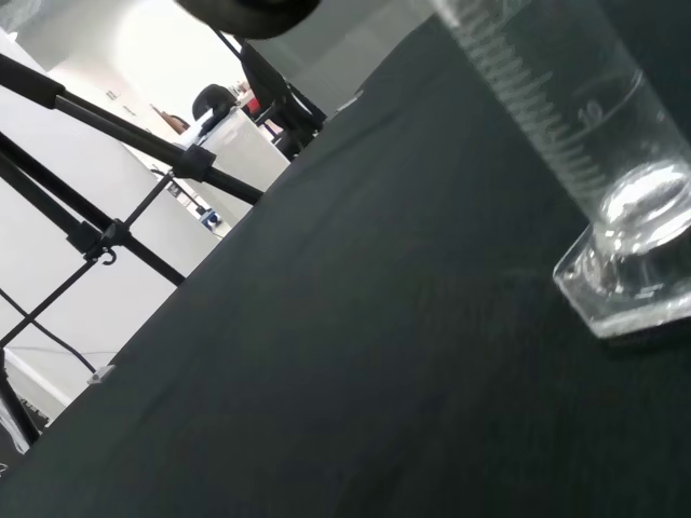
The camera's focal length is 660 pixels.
Straight-line distance, the surface at [622, 311] to the cloth located at [325, 378]: 12.6 cm.
Going straight from the surface at [176, 107] to the surface at [65, 455] covers 780.6 cm.
The range from the camera to the surface at [65, 455] is 45.6 cm.
The image puts the surface at [249, 484] at a depth of 23.6 cm.
From the surface at [249, 484] to the surface at [484, 278] it is 11.0 cm.
